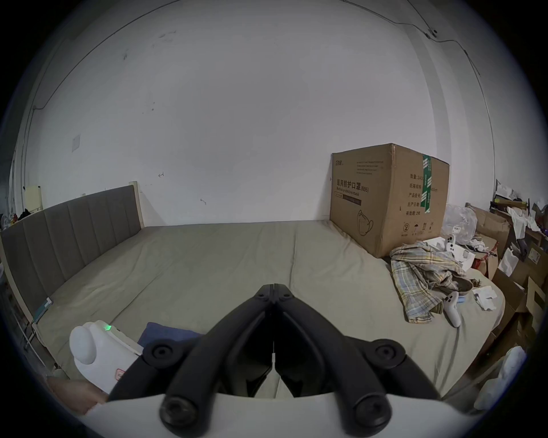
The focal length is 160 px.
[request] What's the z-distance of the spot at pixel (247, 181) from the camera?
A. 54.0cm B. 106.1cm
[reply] B
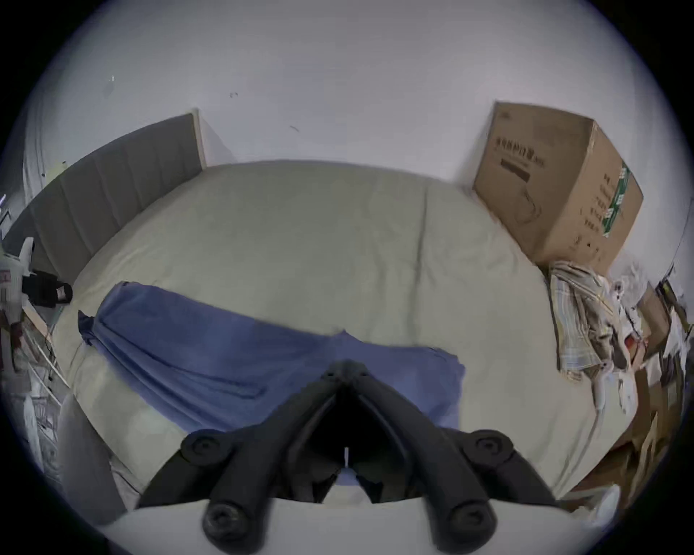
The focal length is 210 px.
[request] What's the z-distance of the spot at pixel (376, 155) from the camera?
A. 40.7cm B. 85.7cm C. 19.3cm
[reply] B
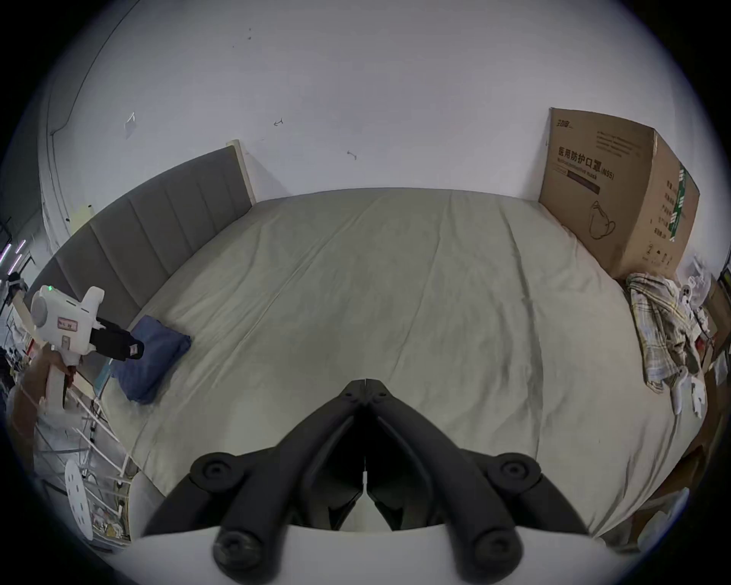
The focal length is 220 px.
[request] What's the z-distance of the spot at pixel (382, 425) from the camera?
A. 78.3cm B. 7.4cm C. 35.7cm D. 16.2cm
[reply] B
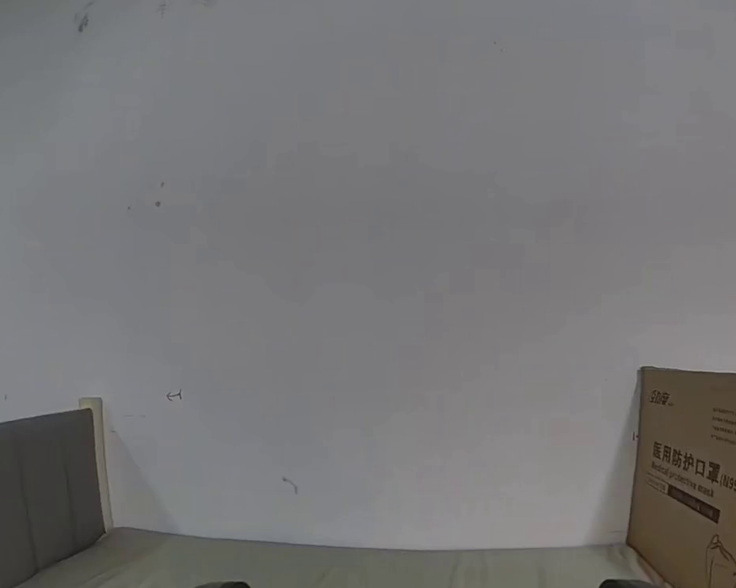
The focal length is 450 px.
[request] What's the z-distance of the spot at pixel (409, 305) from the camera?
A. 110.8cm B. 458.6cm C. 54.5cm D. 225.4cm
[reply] A
